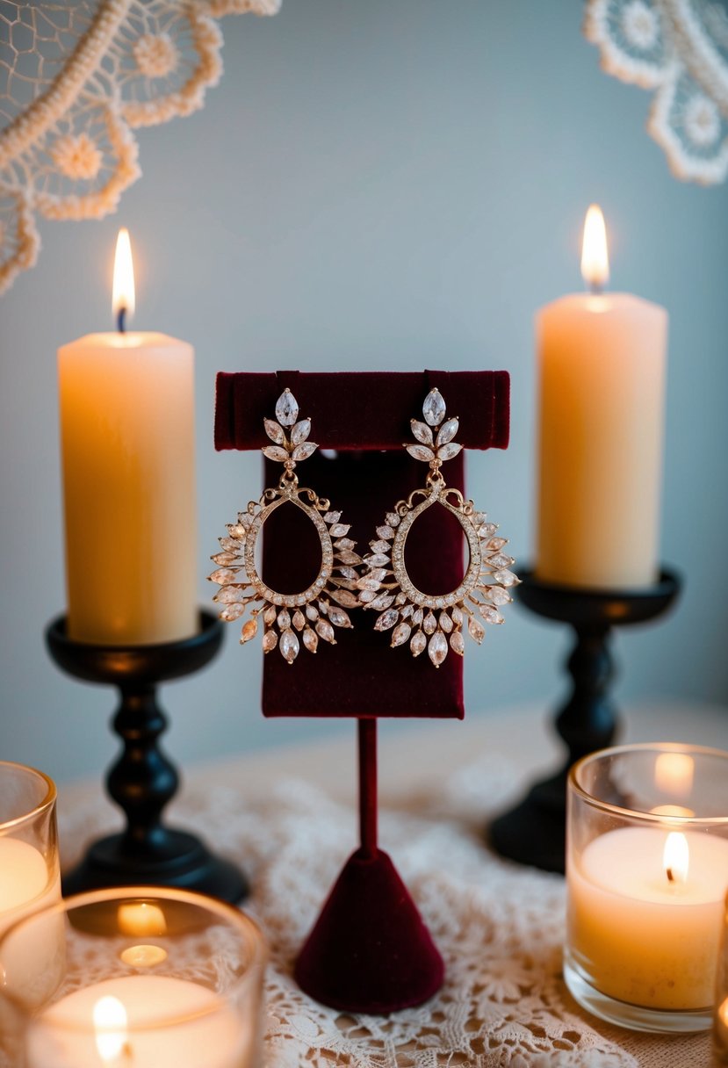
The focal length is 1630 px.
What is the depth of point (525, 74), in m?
0.537
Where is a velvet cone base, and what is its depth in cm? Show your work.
Pixel: (370, 943)
Edge pixels: (367, 855), (371, 1012)
Span in pixels = √((371 − 367)² + (1012 − 855)²) = 157 px
Actual span ≈ 3.9 cm
Distance from the camera = focal length × actual span / span in pixels = 1630 × 3.9 / 157 = 40.5 cm
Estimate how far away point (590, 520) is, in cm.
48.0
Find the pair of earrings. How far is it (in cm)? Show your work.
Pixel: (378, 564)
Edge pixels: (216, 553), (513, 562)
Span in pixels = √((513 − 216)² + (562 − 553)²) = 297 px
Actual span ≈ 7.1 cm
Distance from the camera = focal length × actual span / span in pixels = 1630 × 7.1 / 297 = 39.0 cm
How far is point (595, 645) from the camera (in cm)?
49.5
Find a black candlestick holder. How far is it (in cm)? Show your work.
Pixel: (580, 707)
Edge pixels: (528, 863), (610, 589)
Span in pixels = √((610 − 528)² + (863 − 589)²) = 286 px
Actual span ≈ 8.7 cm
Distance from the camera = focal length × actual span / span in pixels = 1630 × 8.7 / 286 = 49.6 cm
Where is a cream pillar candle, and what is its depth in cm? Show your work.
Pixel: (128, 484)
Edge pixels: (115, 272), (132, 644)
Span in pixels = √((132 − 115)² + (644 − 272)²) = 372 px
Actual span ≈ 9.9 cm
Distance from the camera = focal length × actual span / span in pixels = 1630 × 9.9 / 372 = 43.4 cm
